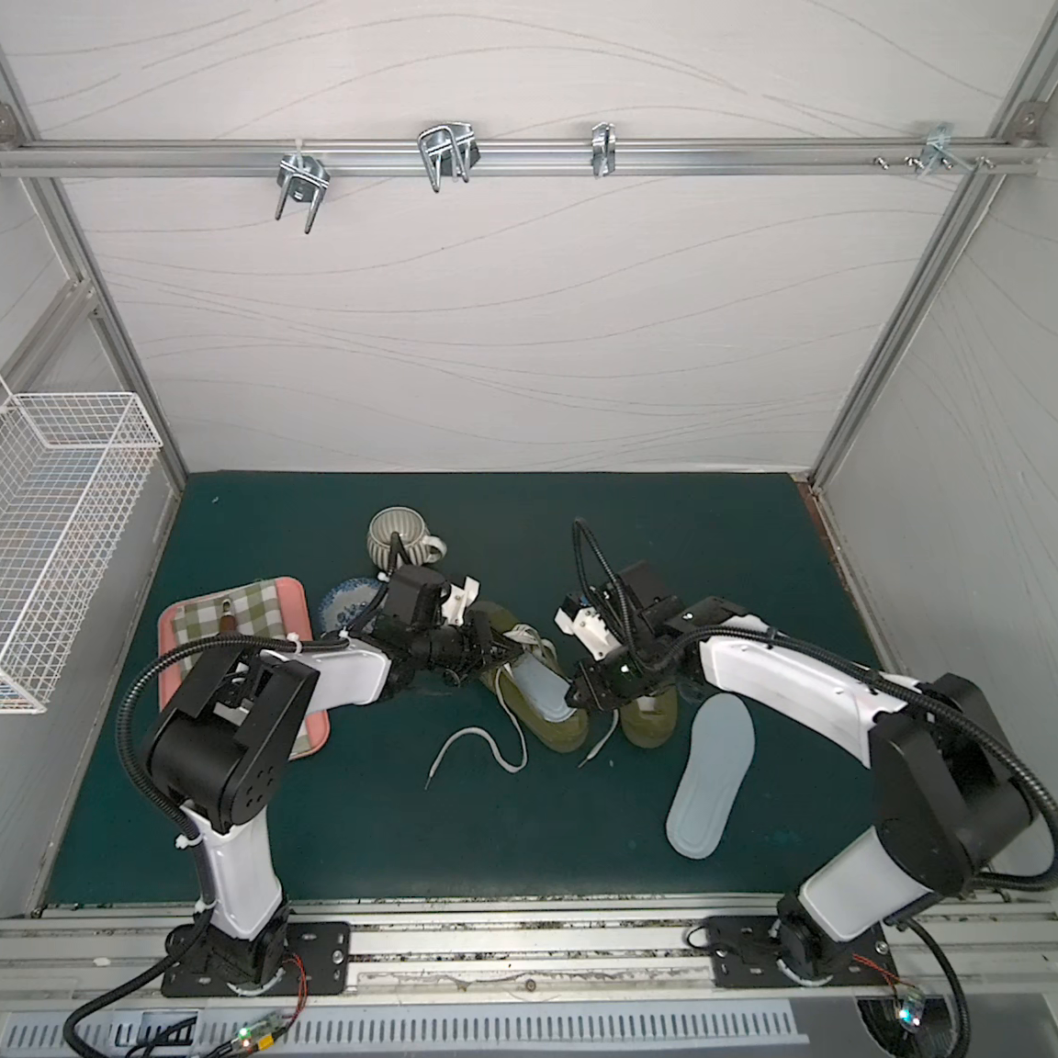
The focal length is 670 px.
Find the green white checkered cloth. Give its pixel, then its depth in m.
(258, 611), 1.037 m
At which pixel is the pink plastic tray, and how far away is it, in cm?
(294, 596), 106.3 cm
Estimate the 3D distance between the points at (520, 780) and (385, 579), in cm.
33.3
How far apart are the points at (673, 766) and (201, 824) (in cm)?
60.5
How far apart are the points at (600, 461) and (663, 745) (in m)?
0.53
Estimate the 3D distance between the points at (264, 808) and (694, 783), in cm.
57.7
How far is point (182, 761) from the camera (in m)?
0.50
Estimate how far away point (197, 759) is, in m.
0.50
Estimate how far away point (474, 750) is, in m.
0.91
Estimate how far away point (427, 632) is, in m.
0.83
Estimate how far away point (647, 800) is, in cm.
86.6
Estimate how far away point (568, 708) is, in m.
0.87
